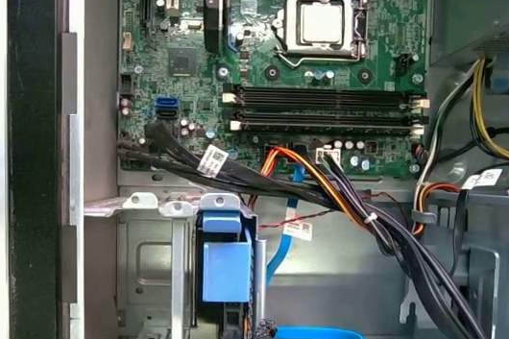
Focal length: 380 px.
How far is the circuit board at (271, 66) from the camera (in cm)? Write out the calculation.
Real span ≈ 24.3 cm
Edge pixels: (120, 63), (424, 70)
Apparent span = sqrt((424 - 120)^2 + (70 - 63)^2) = 304 px
Distance = focal length * real span / apparent span = 380 * 24.3 / 304 = 30.4 cm
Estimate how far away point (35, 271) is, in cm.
14.6
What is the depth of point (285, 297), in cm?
32.8
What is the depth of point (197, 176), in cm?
24.5
